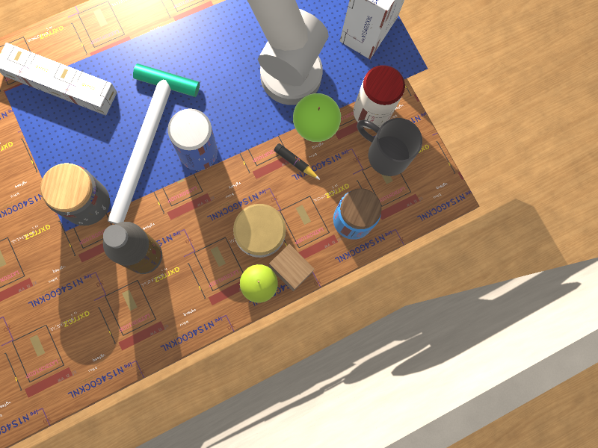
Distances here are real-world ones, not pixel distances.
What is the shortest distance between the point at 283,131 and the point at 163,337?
0.398m

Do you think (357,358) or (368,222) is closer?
(368,222)

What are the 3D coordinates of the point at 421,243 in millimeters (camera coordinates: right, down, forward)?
(394, 61, 1996)

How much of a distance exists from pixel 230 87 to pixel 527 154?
1.327 meters

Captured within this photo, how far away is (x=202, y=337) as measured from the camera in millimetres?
997

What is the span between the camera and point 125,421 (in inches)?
72.86

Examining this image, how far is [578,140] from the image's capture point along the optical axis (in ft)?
6.849

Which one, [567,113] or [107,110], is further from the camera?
[567,113]

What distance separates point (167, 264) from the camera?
40.01 inches

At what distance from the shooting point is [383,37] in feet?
3.573

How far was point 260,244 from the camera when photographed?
3.263 feet

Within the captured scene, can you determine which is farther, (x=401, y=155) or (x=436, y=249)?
(x=436, y=249)

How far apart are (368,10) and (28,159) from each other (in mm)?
611

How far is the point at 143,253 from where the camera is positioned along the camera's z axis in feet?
2.895

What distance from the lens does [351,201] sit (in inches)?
37.35

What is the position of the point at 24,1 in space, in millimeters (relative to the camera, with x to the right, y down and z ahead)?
(-924, -751, 2083)

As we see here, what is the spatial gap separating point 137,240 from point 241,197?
230mm
